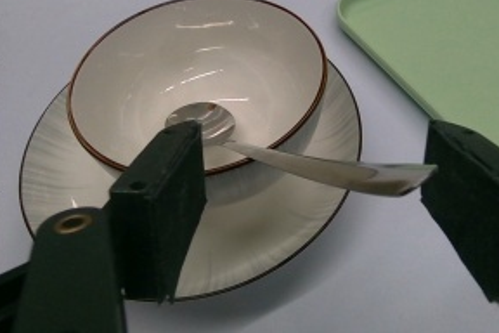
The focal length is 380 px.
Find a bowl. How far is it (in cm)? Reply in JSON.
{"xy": [226, 51], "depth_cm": 21.3}
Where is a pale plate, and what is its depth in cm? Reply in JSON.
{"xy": [253, 233], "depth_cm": 18.4}
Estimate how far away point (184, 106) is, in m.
0.216
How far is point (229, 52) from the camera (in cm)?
21.3
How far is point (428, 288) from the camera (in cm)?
17.3
